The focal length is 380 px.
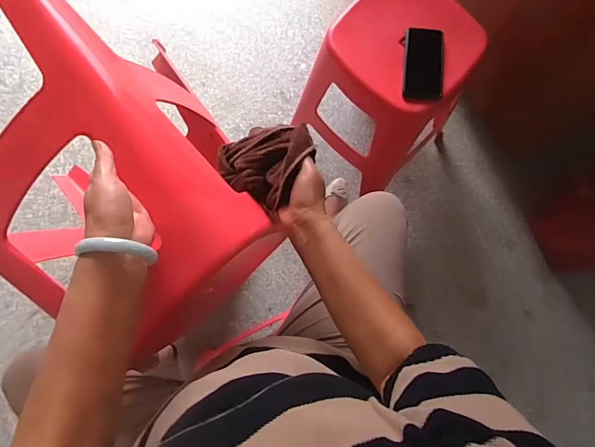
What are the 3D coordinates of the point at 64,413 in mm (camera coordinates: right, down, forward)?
(-202, 164, 330)

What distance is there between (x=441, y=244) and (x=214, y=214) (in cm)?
87.9

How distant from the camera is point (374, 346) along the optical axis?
1.442ft

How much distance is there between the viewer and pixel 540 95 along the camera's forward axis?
4.297 feet

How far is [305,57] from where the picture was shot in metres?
1.314

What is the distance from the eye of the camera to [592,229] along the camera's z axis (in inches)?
44.37

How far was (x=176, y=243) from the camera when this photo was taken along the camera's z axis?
45.6 cm

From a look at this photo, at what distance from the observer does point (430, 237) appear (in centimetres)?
117.1

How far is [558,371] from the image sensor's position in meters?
1.080

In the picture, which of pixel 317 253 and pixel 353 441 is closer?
pixel 353 441

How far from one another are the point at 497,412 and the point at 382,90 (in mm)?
644

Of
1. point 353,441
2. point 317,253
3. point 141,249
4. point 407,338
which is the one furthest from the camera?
point 317,253

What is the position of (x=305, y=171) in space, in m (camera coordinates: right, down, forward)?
(0.010, -0.068, 0.504)

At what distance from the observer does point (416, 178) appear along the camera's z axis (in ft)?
4.050

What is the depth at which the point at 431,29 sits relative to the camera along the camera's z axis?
0.809 meters

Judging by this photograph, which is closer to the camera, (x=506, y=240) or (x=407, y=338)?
(x=407, y=338)

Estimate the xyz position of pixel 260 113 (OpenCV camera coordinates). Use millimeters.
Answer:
(-122, -363, 1264)

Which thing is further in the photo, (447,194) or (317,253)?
(447,194)

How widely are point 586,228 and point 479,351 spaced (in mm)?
497

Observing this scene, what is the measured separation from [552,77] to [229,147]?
3.944ft

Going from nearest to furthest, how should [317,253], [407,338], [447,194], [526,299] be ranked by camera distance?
[407,338], [317,253], [526,299], [447,194]

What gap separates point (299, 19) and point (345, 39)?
64.6 cm

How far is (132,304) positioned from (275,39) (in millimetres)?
1186
